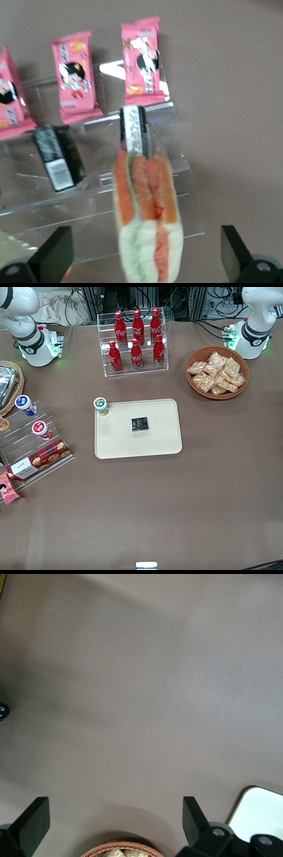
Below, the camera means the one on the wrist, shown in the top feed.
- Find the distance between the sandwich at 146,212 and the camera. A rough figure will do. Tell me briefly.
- Looks like 18 centimeters.
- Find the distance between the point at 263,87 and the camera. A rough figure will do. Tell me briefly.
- Looks like 41 centimeters.
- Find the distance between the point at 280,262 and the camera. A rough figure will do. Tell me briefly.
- Looks like 42 centimeters.
